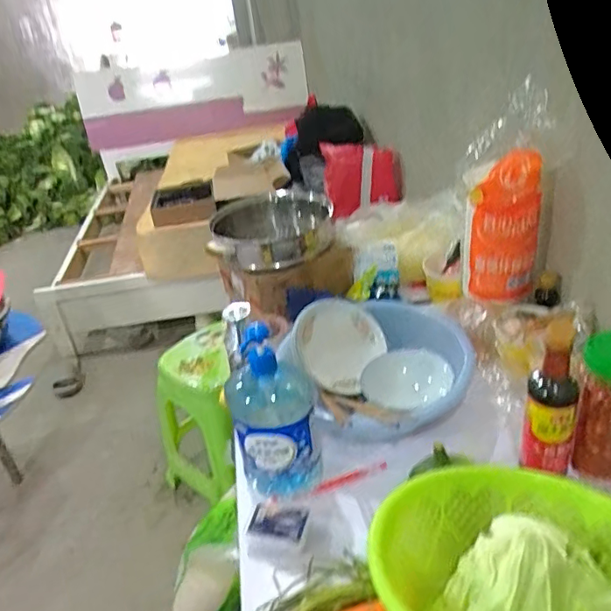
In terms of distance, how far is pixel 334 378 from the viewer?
996 mm

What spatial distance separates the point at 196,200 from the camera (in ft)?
8.162

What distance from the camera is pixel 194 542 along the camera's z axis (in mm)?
1403

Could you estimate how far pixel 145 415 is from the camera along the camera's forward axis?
225.9 cm

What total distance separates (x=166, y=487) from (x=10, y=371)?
2.211ft

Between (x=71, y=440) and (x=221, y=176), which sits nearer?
(x=71, y=440)

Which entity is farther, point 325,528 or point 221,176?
point 221,176

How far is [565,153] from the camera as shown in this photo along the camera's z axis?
86.2 centimetres

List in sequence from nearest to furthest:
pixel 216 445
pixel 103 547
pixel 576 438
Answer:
pixel 576 438 < pixel 103 547 < pixel 216 445

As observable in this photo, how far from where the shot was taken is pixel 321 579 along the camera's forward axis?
26.32 inches

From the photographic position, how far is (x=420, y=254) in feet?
4.021

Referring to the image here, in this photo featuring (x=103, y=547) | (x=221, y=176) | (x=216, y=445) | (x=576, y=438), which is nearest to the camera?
(x=576, y=438)

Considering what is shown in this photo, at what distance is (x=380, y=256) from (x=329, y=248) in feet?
0.371

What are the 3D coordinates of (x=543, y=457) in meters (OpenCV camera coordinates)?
(0.318, 0.203, 0.733)

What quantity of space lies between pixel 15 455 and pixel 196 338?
0.887 metres

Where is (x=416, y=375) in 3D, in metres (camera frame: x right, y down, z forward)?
(0.184, 0.117, 0.914)

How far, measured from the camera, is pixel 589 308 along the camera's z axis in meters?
0.880

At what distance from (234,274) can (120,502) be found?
42.34 inches

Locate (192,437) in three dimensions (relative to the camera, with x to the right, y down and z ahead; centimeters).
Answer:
(-41.0, 47.6, 198.3)

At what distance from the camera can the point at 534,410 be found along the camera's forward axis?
70.5 centimetres

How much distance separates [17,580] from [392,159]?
1.809 meters

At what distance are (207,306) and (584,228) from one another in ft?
6.809
